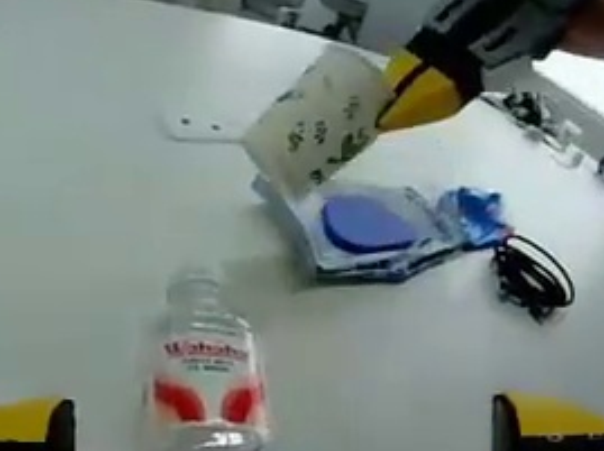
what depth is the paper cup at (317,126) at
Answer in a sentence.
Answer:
The estimated depth of the paper cup at (317,126) from the camera is 26.0 cm.
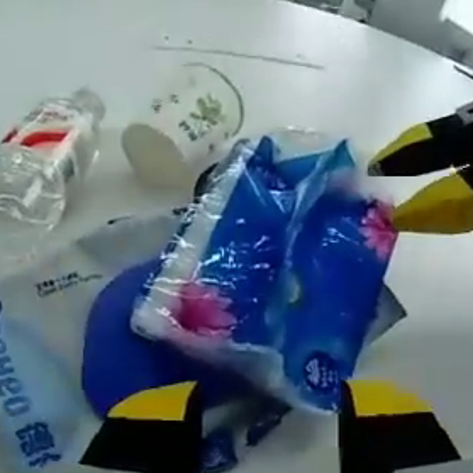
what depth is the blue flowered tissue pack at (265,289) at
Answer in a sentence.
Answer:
The estimated depth of the blue flowered tissue pack at (265,289) from the camera is 16.2 cm.
